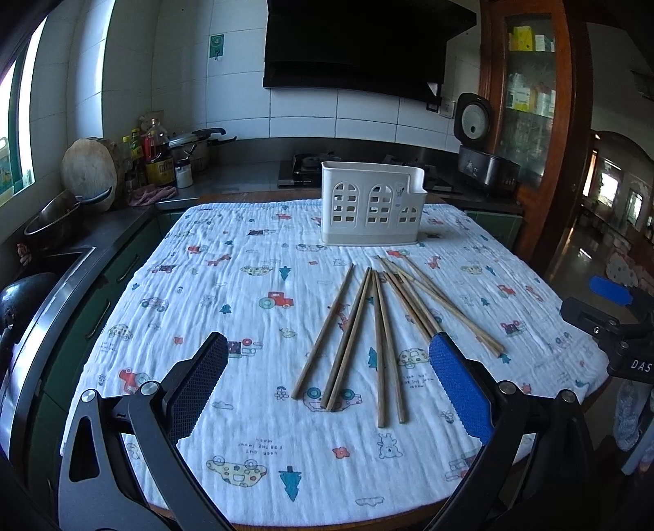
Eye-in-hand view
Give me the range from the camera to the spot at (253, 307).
The image puts the spot at (253, 307) at a depth of 314mm.

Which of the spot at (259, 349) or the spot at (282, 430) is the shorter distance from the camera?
Looking at the spot at (259, 349) and the spot at (282, 430), the camera sits closer to the spot at (282, 430).

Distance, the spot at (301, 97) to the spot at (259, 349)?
The distance from the spot at (301, 97) to the spot at (259, 349) is 1179mm.

